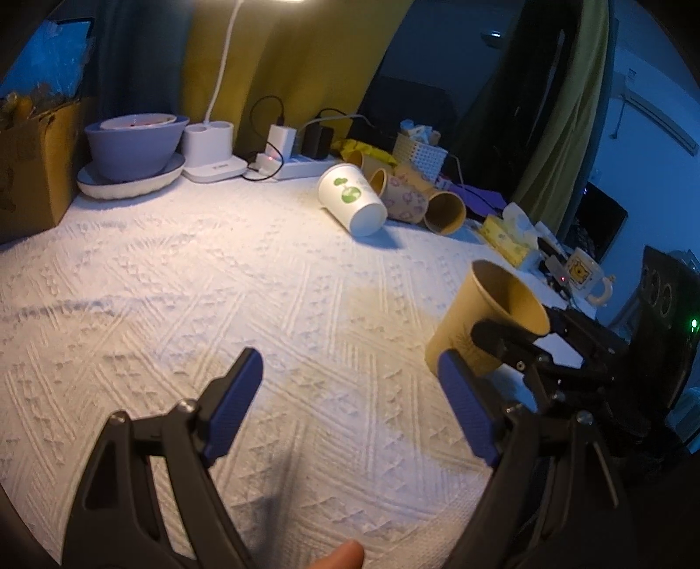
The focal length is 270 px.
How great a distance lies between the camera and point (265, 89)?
0.365m

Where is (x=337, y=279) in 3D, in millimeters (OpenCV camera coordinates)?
(-12, -4, 249)

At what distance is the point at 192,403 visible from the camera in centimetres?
7.0

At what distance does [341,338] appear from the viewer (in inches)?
7.66

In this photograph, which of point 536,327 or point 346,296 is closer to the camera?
point 536,327

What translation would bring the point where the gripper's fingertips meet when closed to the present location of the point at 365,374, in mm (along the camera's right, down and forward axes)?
(11, 27, 45)

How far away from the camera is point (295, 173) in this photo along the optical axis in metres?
0.426

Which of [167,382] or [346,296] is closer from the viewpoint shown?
[167,382]

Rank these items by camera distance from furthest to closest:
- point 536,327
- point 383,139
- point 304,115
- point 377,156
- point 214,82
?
point 383,139 → point 377,156 → point 304,115 → point 214,82 → point 536,327

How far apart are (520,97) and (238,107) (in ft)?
3.757

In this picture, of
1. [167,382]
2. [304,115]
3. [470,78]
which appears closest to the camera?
[167,382]

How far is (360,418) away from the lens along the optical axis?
0.147 m

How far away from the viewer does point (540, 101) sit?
2.467 feet

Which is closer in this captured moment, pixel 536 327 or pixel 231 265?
pixel 536 327

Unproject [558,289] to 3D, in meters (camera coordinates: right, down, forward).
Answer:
(0.401, 0.011, 0.400)

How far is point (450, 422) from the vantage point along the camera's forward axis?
0.526 feet

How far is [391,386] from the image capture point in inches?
6.84

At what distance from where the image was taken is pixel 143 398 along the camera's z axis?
10.5 cm

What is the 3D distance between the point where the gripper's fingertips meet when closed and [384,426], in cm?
6.0

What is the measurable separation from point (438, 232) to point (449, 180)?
10.07 inches

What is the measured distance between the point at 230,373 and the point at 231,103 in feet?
1.431

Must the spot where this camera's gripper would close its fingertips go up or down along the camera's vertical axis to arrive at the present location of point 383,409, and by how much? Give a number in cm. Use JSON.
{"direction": "down", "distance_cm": 4.6}

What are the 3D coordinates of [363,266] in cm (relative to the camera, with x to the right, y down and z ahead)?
(1.5, -1.8, 27.9)

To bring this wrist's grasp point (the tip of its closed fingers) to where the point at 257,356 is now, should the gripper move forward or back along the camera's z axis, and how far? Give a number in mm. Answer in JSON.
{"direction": "back", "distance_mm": 25}

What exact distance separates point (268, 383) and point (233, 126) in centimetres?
42.0

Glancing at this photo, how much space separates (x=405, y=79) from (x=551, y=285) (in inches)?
26.51
